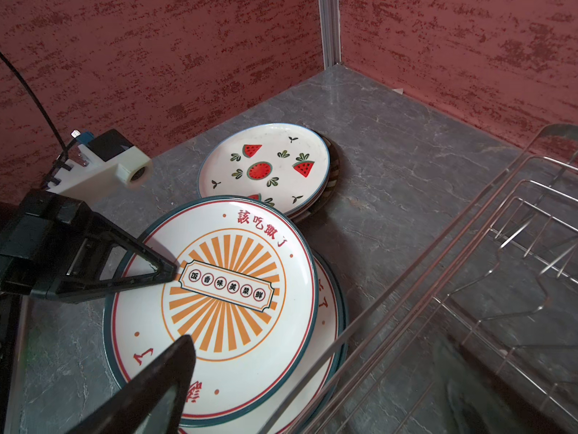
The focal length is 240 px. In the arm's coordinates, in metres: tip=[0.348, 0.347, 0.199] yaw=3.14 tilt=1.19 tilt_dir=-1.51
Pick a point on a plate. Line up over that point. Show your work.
Plate: pixel (268, 165)
Spot straight below the gripper: (335, 399)
Error right in the picture ≈ -0.082 m
Error up in the picture ≈ 0.290 m
Picture right, in the arm's axes = (cos(yaw), sin(yaw)) = (cos(3.14), sin(3.14)) = (-1.000, 0.002)
Picture up, in the arm's axes = (-sin(yaw), cos(yaw)) = (-0.002, -1.000)
Move = error right * picture right + error up * picture up = -0.082 * (-1.000, 0.002) + 0.290 * (-0.002, -1.000) = (0.081, -0.290) m
Goal = tip + move = (0.348, 0.347) + (0.081, -0.290) = (0.429, 0.057) m
Distance to move = sqrt(0.081^2 + (-0.290)^2) = 0.301 m
Lined up before moving (within 0.02 m)? 0.301 >= 0.02, so no
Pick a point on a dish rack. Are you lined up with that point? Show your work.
Dish rack: pixel (536, 279)
Spot straight below the gripper: (335, 399)
Error right in the picture ≈ 0.228 m
Error up in the picture ≈ 0.094 m
Picture right, in the arm's axes = (cos(yaw), sin(yaw)) = (cos(3.14), sin(3.14)) = (-1.000, 0.002)
Picture up, in the arm's axes = (-sin(yaw), cos(yaw)) = (-0.002, -1.000)
Move = error right * picture right + error up * picture up = 0.228 * (-1.000, 0.002) + 0.094 * (-0.002, -1.000) = (-0.228, -0.094) m
Goal = tip + move = (0.348, 0.347) + (-0.228, -0.094) = (0.120, 0.253) m
Distance to move = sqrt((-0.228)^2 + (-0.094)^2) = 0.247 m
Lined up (within 0.02 m)? 0.247 >= 0.02, so no
